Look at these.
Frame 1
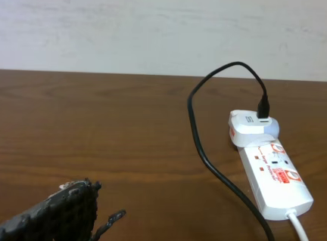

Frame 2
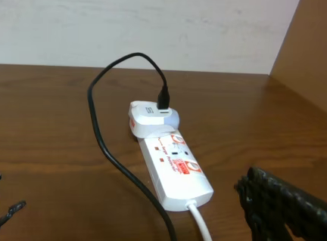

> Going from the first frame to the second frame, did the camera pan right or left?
right
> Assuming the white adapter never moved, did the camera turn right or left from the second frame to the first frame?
left
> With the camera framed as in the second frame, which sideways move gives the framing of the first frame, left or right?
left
